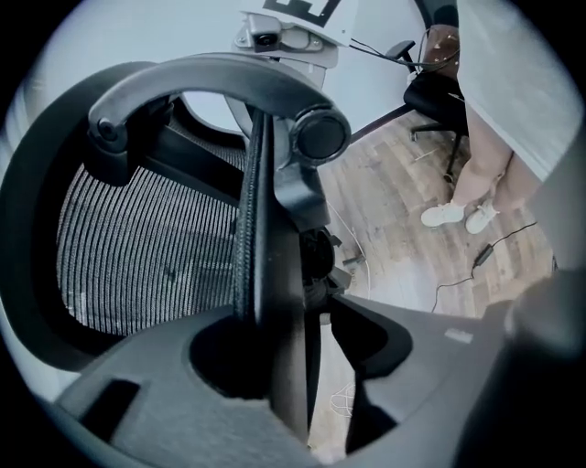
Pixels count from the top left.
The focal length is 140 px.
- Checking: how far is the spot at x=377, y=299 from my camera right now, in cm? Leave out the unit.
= 79.8
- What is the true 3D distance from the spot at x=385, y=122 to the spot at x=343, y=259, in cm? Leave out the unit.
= 126.7
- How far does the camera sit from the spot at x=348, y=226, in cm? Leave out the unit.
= 104.6
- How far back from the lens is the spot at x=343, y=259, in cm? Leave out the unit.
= 102.6
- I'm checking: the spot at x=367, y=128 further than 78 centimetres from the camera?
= Yes
